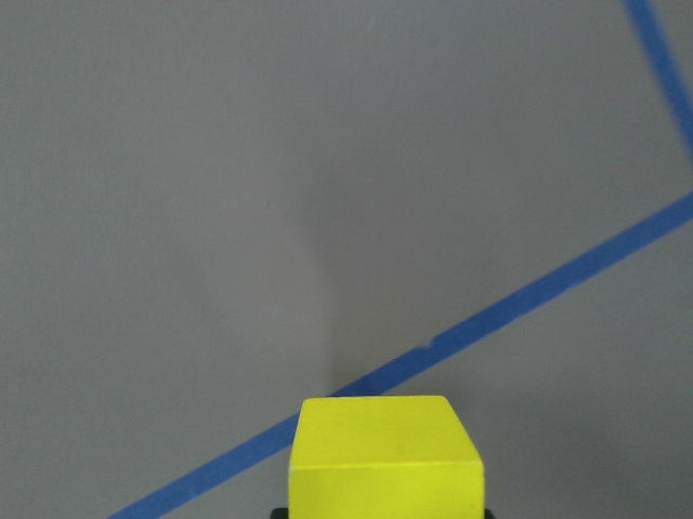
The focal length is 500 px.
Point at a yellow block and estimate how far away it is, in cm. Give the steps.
Pixel: (371, 456)
Endpoints: (291, 457), (479, 457)
Apparent size = 479 - 291 = 188 px
True size ≈ 4.8 cm
Depth = focal length * true size / apparent size = 500 * 4.8 / 188 = 12.8 cm
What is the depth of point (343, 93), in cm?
18.1
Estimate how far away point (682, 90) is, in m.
0.19
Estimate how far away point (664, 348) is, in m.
0.19
